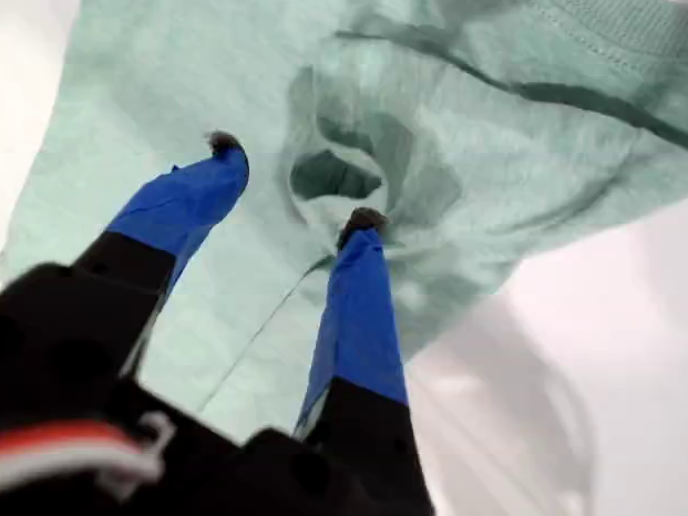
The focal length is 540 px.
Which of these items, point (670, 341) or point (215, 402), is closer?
point (670, 341)

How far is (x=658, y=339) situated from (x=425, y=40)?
14.7 centimetres

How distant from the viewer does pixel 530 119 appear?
0.194 metres

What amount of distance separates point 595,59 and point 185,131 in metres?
0.184

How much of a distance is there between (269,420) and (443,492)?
0.104 metres

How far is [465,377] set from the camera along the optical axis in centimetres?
25.6

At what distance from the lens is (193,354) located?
0.318 meters

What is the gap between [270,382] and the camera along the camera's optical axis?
30.6 centimetres

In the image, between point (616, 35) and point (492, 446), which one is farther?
point (492, 446)

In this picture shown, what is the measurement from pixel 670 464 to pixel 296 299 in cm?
17.9

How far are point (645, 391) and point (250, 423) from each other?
8.21 inches

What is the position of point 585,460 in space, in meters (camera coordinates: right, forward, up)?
(0.108, 0.245, -0.090)

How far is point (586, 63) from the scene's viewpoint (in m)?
0.194

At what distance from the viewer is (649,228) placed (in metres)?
0.203

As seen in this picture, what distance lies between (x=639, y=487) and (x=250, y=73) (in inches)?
9.85

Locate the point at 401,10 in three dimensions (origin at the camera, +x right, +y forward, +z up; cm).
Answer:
(2.2, 20.8, 9.4)

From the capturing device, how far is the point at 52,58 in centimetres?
29.5

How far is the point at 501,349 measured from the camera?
24.4cm

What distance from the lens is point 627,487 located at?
24.2 cm

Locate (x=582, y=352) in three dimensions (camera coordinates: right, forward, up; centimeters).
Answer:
(9.9, 22.9, -4.0)
